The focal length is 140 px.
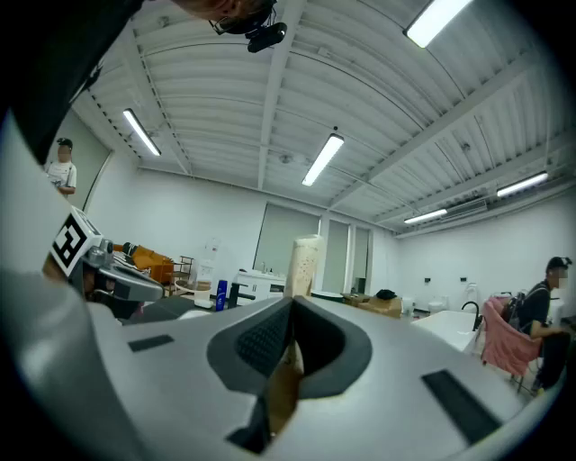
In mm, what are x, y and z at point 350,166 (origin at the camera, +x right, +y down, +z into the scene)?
(1086, -1168, 2279)

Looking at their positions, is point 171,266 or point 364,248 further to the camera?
point 364,248

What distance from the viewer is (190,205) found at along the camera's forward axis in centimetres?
298.3

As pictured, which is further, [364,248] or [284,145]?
[364,248]

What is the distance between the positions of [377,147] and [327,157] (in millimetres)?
877

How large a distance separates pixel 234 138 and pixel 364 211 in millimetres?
3853

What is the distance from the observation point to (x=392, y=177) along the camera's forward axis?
87.85 inches

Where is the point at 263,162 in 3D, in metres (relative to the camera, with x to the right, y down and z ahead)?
(-0.530, -1.225, 2.328)

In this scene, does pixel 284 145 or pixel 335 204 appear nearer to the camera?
pixel 284 145

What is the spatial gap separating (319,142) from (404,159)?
134.1cm

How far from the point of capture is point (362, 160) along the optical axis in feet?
6.81

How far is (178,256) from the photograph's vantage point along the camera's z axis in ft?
8.79

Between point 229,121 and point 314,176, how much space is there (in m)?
1.66

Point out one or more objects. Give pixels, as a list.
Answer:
- tube (304, 264)

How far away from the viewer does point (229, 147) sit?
2.26 metres

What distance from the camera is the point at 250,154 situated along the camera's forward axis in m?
2.43

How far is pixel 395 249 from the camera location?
4333mm

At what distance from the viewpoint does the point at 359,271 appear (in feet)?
13.24
